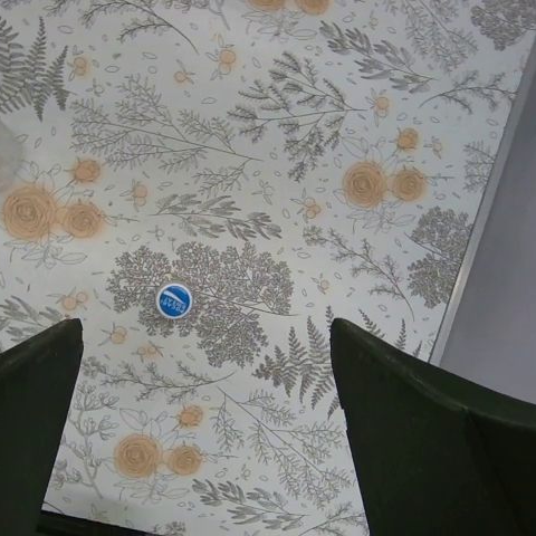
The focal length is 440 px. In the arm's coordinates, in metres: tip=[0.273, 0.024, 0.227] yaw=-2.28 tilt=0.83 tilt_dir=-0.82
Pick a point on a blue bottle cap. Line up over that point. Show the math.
Blue bottle cap: pixel (175, 300)
Where the gripper would land: (175, 282)
Offset right in the picture ≈ 0.001 m
Offset up in the picture ≈ -0.015 m
Picture right, in the arm's axes = (cos(yaw), sin(yaw)) = (cos(-2.28), sin(-2.28)) = (-0.651, -0.759)
Picture up, in the arm's axes = (-sin(yaw), cos(yaw)) = (0.759, -0.651)
Move = offset right · picture right + offset up · picture up = 0.001 · (-0.651, -0.759) + (-0.015) · (0.759, -0.651) = (-0.012, 0.009) m
Goal = tip + move = (0.273, 0.024) + (-0.012, 0.009) = (0.261, 0.033) m
Distance to move = √((-0.012)² + 0.009²) = 0.015 m
Lined up before the move (within 0.02 m)? 0.015 < 0.02, so yes
